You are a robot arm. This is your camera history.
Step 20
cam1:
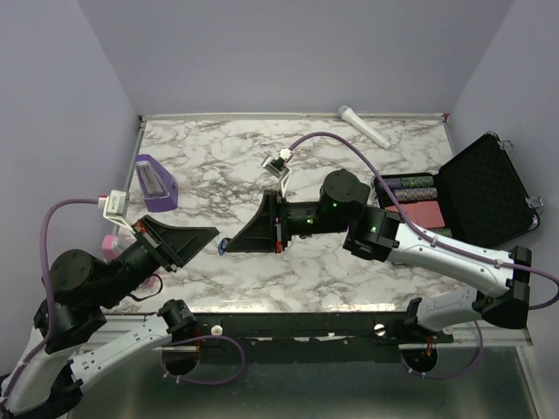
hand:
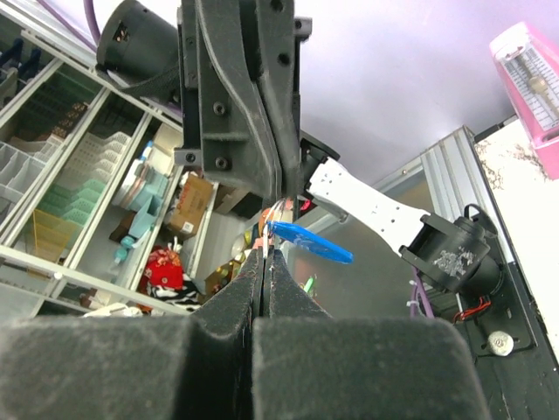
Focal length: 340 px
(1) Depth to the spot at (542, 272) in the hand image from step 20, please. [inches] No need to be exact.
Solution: 17
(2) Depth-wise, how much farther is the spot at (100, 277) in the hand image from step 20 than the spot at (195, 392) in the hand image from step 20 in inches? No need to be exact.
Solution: 79
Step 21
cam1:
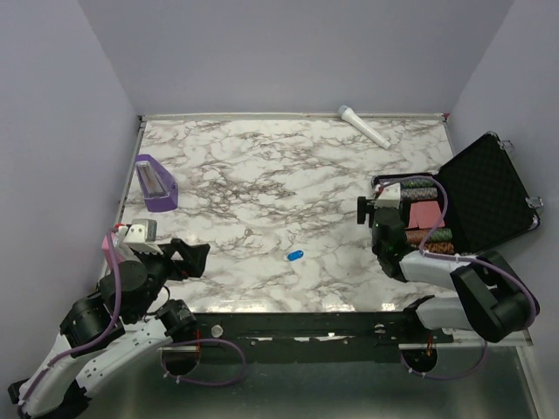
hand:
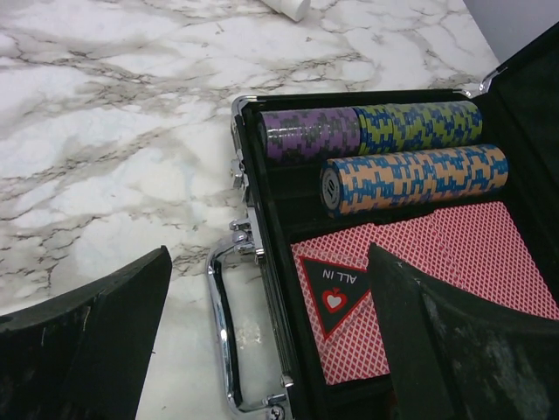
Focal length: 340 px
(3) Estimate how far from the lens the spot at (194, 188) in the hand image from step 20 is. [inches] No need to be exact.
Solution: 95
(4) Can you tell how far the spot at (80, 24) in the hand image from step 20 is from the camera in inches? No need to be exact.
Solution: 20
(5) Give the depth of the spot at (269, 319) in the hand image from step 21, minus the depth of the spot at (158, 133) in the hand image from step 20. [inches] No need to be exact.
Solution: -88
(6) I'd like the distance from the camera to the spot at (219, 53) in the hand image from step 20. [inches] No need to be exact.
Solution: 7
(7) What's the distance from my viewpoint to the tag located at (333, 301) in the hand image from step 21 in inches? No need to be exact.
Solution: 8
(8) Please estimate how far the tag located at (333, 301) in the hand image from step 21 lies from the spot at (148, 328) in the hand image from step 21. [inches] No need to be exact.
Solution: 4
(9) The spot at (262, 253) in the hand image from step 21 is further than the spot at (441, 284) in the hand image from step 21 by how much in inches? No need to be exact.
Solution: 4
